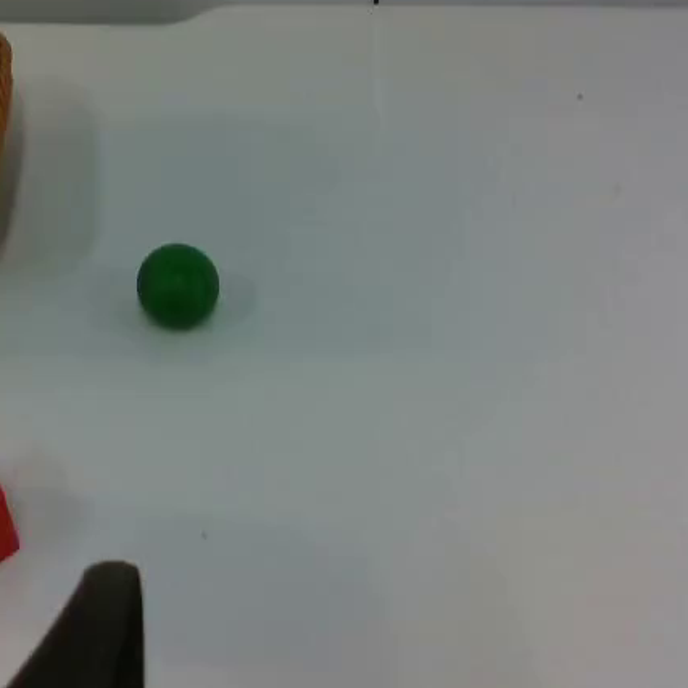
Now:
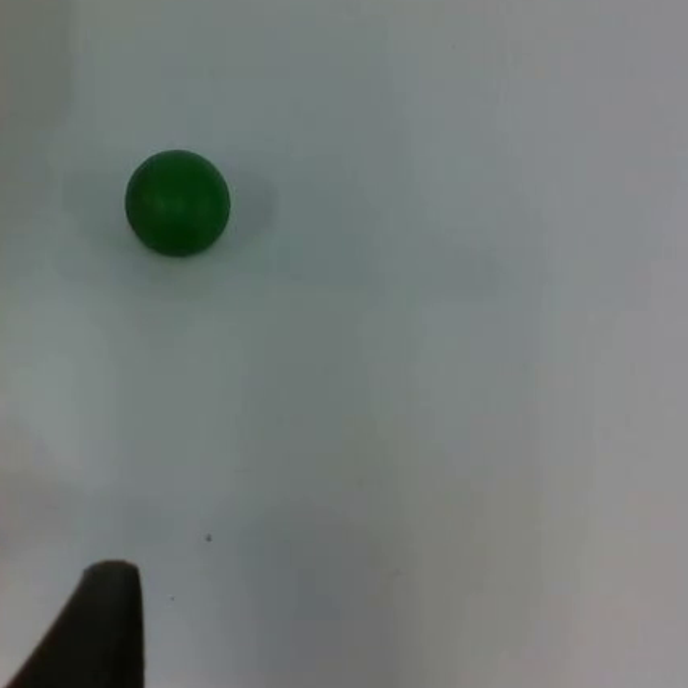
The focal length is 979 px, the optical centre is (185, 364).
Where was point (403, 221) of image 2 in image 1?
[362, 306]
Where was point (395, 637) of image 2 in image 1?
[373, 608]
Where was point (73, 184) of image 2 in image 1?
[96, 285]
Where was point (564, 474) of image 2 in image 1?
[510, 482]
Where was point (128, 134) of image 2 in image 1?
[140, 252]
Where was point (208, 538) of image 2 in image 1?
[208, 534]
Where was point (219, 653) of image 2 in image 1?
[219, 623]
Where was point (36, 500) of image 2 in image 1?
[60, 507]
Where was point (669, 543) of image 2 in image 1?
[605, 533]
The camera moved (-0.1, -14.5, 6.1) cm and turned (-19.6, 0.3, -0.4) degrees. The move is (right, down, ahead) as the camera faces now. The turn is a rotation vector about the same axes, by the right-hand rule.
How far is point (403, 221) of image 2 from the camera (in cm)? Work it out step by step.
Same point in image 1: (362, 306)
Lens distortion: small
Corrected for the turn = (362, 306) rotated by (19.6, -0.3, 0.4) degrees = (373, -50)
Parallax in y = -50 - 221 = -271 px
Pixels from centre = -50 - 364 = -414 px
Depth = (focal length · move down - pixels from centre · move ahead) / parallax = (979 · (-14.5) - (-414) · 6.1) / (-271) = (-14195.5 - (-2525.4)) / (-271) = -11670.1 / (-271) = 43.1 cm
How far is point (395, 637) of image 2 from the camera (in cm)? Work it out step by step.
Same point in image 1: (373, 608)
Lens distortion: small
Corrected for the turn = (373, 608) rotated by (19.6, -0.3, 0.4) degrees = (362, 269)
Parallax in y = 269 - 637 = -368 px
Pixels from centre = 269 - 364 = -95 px
Depth = (focal length · move down - pixels from centre · move ahead) / parallax = (979 · (-14.5) - (-95) · 6.1) / (-368) = (-14195.5 - (-579.5)) / (-368) = -13616 / (-368) = 37.0 cm
